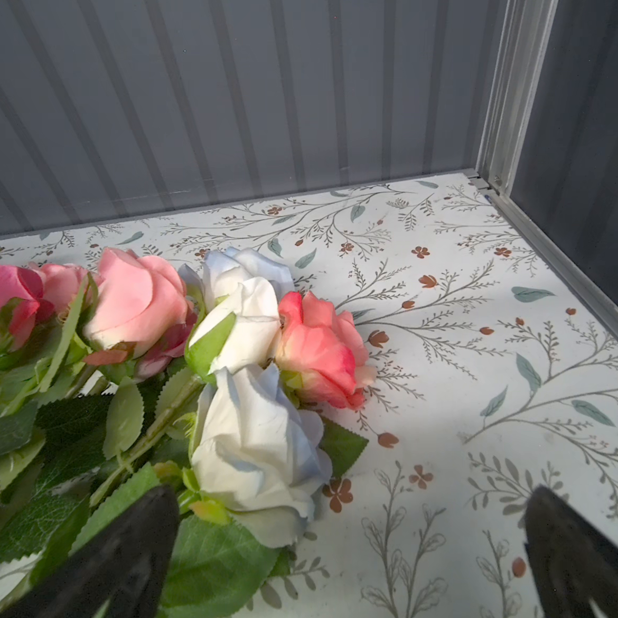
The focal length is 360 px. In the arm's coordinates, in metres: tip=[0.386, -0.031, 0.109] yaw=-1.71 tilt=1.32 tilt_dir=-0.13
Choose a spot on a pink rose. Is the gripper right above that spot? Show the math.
Pink rose: at (321, 349)
Where the gripper would land: (355, 601)
Offset right in the picture: about -0.015 m
Offset up in the picture: about 0.090 m
Picture right, in the arm's axes = (cos(yaw), sin(yaw)) = (cos(-1.71), sin(-1.71)) = (-0.139, -0.990)
Picture up, in the arm's axes = (-sin(yaw), cos(yaw)) = (0.990, -0.139)
Move = offset right * picture right + offset up * picture up = -0.015 * (-0.139, -0.990) + 0.090 * (0.990, -0.139) = (0.091, 0.002) m
New position = tip + move = (0.386, -0.031) + (0.091, 0.002) = (0.477, -0.029) m
Length of the move = sqrt(0.091^2 + 0.002^2) = 0.091 m
Lined up (within 0.02 m)? 0.091 >= 0.02, so no
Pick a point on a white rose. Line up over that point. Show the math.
White rose: at (261, 466)
Where the gripper would land: (355, 601)
Offset right in the picture: about -0.037 m
Offset up in the picture: about 0.031 m
Picture right, in the arm's axes = (cos(yaw), sin(yaw)) = (cos(-1.71), sin(-1.71)) = (-0.139, -0.990)
Picture up, in the arm's axes = (-sin(yaw), cos(yaw)) = (0.990, -0.139)
Move = offset right * picture right + offset up * picture up = -0.037 * (-0.139, -0.990) + 0.031 * (0.990, -0.139) = (0.036, 0.032) m
New position = tip + move = (0.386, -0.031) + (0.036, 0.032) = (0.422, 0.001) m
Length of the move = sqrt(0.036^2 + 0.032^2) = 0.048 m
Lined up already (within 0.02 m)? 0.048 >= 0.02, so no
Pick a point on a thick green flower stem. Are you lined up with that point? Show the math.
Thick green flower stem: at (162, 420)
Where the gripper would land: (355, 601)
Offset right in the picture: about -0.099 m
Offset up in the picture: about 0.066 m
Picture right, in the arm's axes = (cos(yaw), sin(yaw)) = (cos(-1.71), sin(-1.71)) = (-0.139, -0.990)
Picture up, in the arm's axes = (-sin(yaw), cos(yaw)) = (0.990, -0.139)
Move = offset right * picture right + offset up * picture up = -0.099 * (-0.139, -0.990) + 0.066 * (0.990, -0.139) = (0.079, 0.089) m
New position = tip + move = (0.386, -0.031) + (0.079, 0.089) = (0.465, 0.058) m
Length of the move = sqrt(0.079^2 + 0.089^2) = 0.119 m
Lined up (within 0.02 m)? 0.119 >= 0.02, so no
